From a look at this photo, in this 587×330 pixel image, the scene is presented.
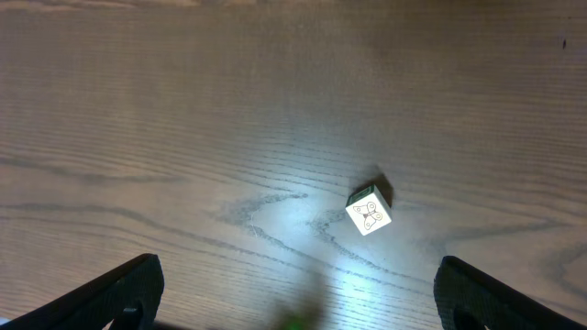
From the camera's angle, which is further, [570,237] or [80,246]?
[80,246]

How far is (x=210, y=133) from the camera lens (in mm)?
319

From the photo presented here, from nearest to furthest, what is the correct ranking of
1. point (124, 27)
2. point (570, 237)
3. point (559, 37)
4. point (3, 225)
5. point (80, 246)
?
point (559, 37) → point (570, 237) → point (124, 27) → point (80, 246) → point (3, 225)

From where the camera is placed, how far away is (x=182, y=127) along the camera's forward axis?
325mm

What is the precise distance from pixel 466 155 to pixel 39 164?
50.4 cm

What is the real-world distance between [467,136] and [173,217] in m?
0.32

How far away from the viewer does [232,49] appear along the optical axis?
29.5 centimetres

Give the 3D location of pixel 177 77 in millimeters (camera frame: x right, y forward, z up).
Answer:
(-126, 315, 94)

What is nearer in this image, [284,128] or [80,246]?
[284,128]

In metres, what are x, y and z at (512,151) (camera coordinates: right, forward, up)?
(0.184, 0.252, 0.012)

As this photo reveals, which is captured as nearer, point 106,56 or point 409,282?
point 409,282

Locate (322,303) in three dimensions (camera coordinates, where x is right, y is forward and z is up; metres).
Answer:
(0.029, 0.326, -0.152)

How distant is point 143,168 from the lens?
349 millimetres

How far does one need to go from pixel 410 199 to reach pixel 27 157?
0.48 meters

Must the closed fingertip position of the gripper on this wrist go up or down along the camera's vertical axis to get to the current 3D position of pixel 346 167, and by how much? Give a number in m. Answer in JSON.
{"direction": "up", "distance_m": 0.032}

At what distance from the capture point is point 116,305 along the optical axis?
73mm

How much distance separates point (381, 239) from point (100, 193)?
342mm

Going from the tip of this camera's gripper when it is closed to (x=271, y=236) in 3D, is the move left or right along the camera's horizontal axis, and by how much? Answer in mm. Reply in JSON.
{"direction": "left", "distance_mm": 26}

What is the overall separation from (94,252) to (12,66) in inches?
10.05

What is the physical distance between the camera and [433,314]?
297 millimetres

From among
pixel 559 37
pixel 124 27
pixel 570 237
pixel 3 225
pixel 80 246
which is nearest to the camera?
pixel 559 37

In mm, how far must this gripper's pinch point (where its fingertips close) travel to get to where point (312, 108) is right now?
212

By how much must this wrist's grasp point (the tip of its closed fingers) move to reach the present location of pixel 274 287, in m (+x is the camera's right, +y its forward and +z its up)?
(-0.023, 0.242, -0.104)

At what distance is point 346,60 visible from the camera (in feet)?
0.89

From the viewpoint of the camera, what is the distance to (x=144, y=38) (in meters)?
0.32

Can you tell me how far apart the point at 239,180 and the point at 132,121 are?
0.475 ft

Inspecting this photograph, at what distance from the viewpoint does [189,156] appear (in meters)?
0.33
